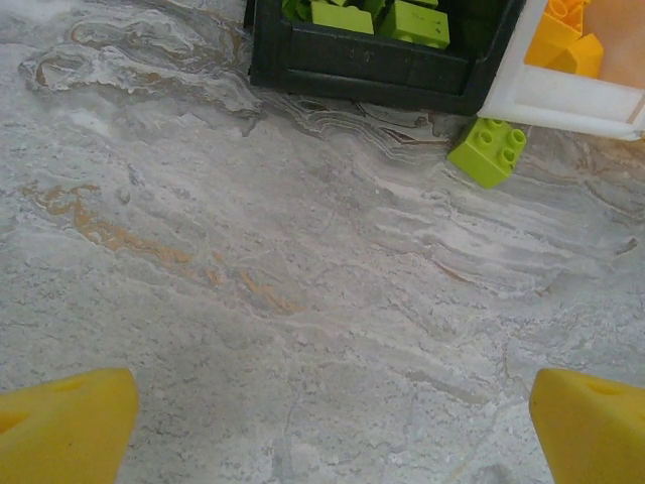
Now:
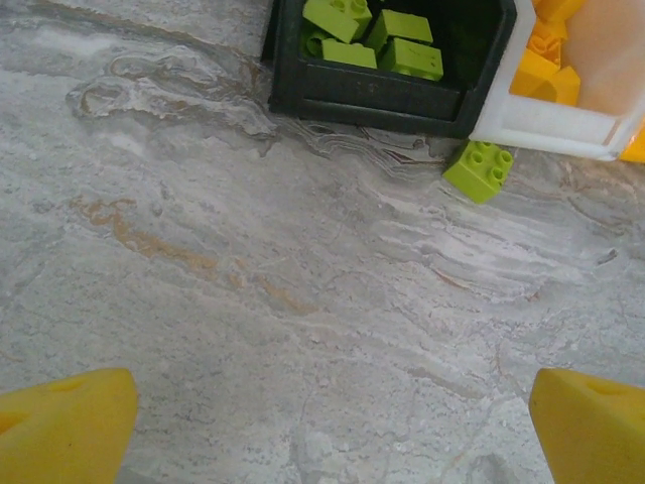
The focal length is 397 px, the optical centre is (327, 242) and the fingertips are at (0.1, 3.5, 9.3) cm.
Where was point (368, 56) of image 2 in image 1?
[364, 21]
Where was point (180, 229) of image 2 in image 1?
[151, 218]
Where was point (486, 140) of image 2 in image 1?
[496, 117]
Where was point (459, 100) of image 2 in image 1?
[466, 71]
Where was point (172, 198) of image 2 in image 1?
[142, 183]
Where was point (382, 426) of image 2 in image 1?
[376, 435]
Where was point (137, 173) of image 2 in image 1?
[102, 156]
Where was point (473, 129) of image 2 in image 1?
[482, 105]
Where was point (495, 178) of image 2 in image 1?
[506, 159]
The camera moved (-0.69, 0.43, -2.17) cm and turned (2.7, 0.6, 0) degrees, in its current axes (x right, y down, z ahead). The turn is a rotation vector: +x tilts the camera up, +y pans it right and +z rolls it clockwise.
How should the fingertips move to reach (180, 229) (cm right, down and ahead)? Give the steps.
Same point in image 1: (151, 218)
Lens distortion: small
With the camera's turn undone = (151, 218) rotated by (-2.7, -0.6, 0) degrees = (146, 237)
Parallax in x = 146 - 180 = -34 px
Pixels from centre = 146 - 327 = -181 px
Depth = (focal length * move right - pixels from centre * move ahead) / parallax = (397 * (-0.69) - (-181) * (-2.17)) / (-34) = (-273.93 - 392.77) / (-34) = -666.7 / (-34) = 19.6 cm
Right of the camera = (x - centre x) * depth / focal length = (180 - 327) * 19.6 / 397 = -7.3 cm
Down from the camera = (y - centre y) * depth / focal length = (229 - 242) * 19.6 / 397 = -0.6 cm
Offset = (right, down, depth) - fingertips = (-7.3, -0.6, 19.6) - (0.1, 3.5, 9.3) = (-7.4, -4.1, 10.3) cm
Between the fingers? no
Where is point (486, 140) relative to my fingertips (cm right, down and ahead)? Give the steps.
Same point in image 1: (496, 117)
Lens distortion: small
With the camera's turn undone = (496, 117) rotated by (-2.7, -0.6, 0) degrees = (489, 138)
Parallax in x = 489 - 486 = 3 px, too small to triangulate
Depth by eye: about 23.7 cm
Right of the camera = (x - centre x) * depth / focal length = (486 - 327) * 23.7 / 397 = 9.5 cm
Down from the camera = (y - centre y) * depth / focal length = (140 - 242) * 23.7 / 397 = -6.1 cm
Offset = (right, down, depth) - fingertips = (9.5, -6.1, 23.7) - (0.1, 3.5, 9.3) = (9.4, -9.6, 14.4) cm
Between the fingers? no
